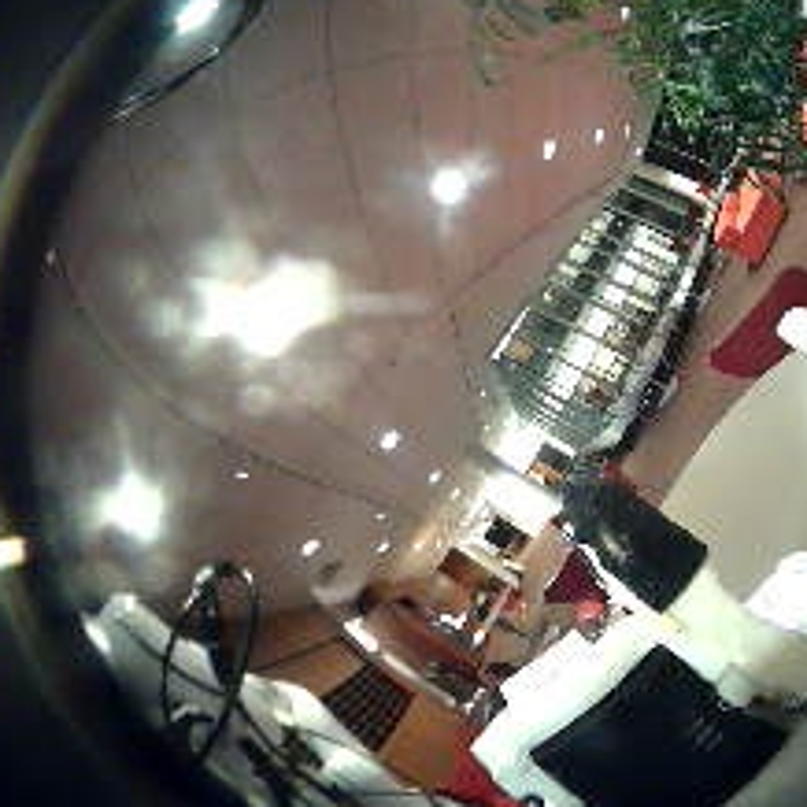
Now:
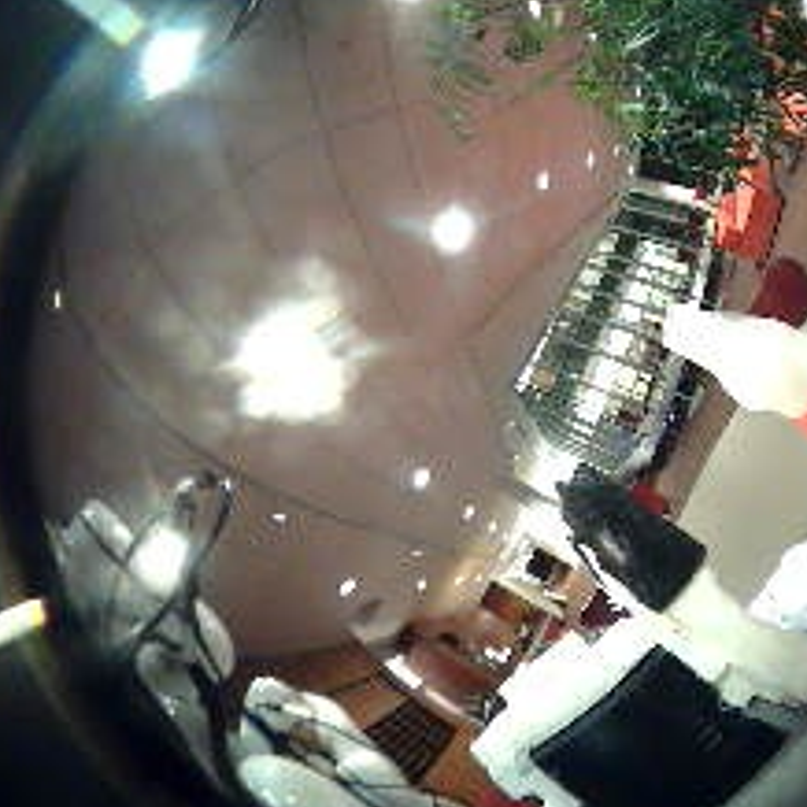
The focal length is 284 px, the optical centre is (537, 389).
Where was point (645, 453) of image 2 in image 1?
[615, 434]
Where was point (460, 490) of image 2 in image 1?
[429, 455]
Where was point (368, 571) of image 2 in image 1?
[331, 533]
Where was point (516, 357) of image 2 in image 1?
[496, 326]
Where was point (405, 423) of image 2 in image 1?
[378, 384]
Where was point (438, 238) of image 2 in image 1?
[434, 196]
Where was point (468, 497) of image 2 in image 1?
[435, 463]
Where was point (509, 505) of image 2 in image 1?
[474, 473]
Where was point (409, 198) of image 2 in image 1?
[409, 150]
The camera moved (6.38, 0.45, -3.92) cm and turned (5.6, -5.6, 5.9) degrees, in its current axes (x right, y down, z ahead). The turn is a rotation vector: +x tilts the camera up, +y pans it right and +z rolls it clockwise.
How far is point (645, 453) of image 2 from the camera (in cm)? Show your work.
Match in image 1: (615, 434)
Lens distortion: small
Without the rotation = (615, 434) rotated by (-5.6, 5.6, -5.9) degrees = (654, 455)
Parallax in x = 654 - 645 = 9 px, too small to triangulate
Depth ≈ 509.9 cm
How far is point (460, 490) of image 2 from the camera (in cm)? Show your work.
Match in image 1: (429, 455)
Lens distortion: small
Without the rotation = (429, 455) rotated by (-5.6, 5.6, -5.9) degrees = (466, 492)
Parallax in x = 466 - 460 = 6 px, too small to triangulate
Depth ≈ 426.6 cm
